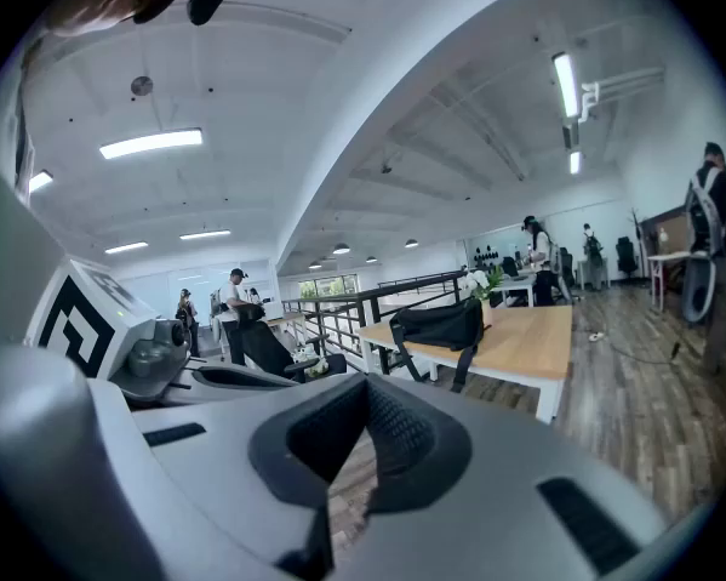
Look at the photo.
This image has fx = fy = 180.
Could you estimate how far point (377, 191) is from the camera, in feet?
14.8
in the picture how much farther away point (200, 280) is than the bag located at (438, 324)
Report lengths in feet.
10.0
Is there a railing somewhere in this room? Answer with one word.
Yes
Camera distance of point (251, 229), in feet?
14.1
How far away from the viewer does point (319, 174) sit, in feet?
5.3
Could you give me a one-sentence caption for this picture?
A fisheye view over a gripper shows people standing around a bright office with wooden-topped tables.
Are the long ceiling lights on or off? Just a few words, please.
They are switched on
